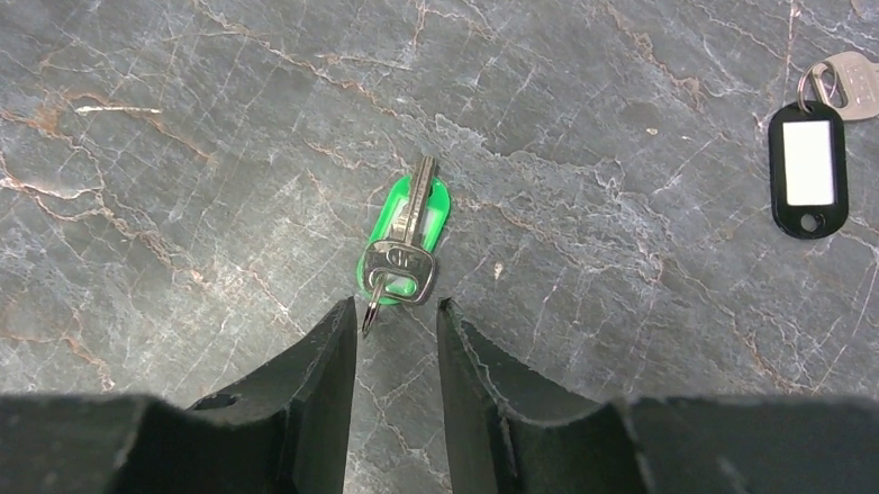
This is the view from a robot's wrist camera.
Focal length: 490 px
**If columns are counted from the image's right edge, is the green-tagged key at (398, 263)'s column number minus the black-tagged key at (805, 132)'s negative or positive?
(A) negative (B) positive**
(B)

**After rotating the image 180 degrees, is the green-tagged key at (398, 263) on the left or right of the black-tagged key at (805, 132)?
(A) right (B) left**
(A)

